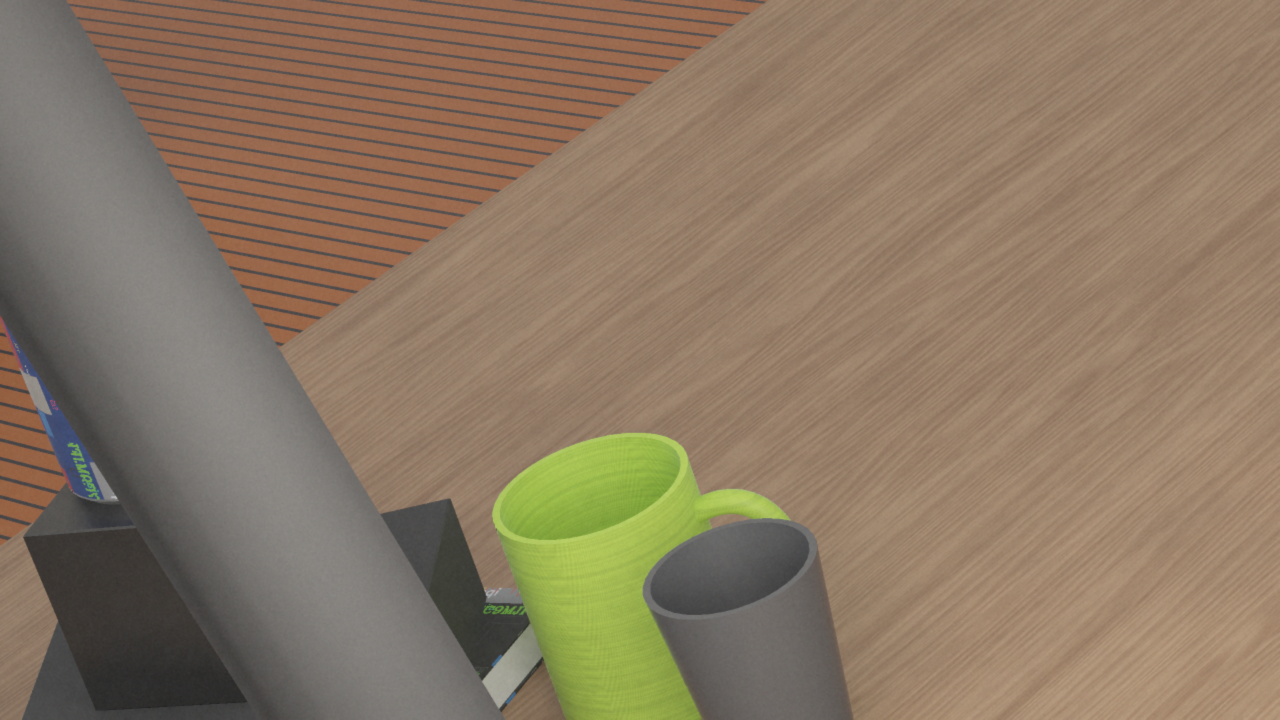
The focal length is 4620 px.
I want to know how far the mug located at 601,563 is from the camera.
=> 1.80 m
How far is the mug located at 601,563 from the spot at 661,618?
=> 0.10 m
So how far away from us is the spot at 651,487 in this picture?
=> 1.87 m
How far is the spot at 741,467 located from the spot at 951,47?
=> 0.40 m
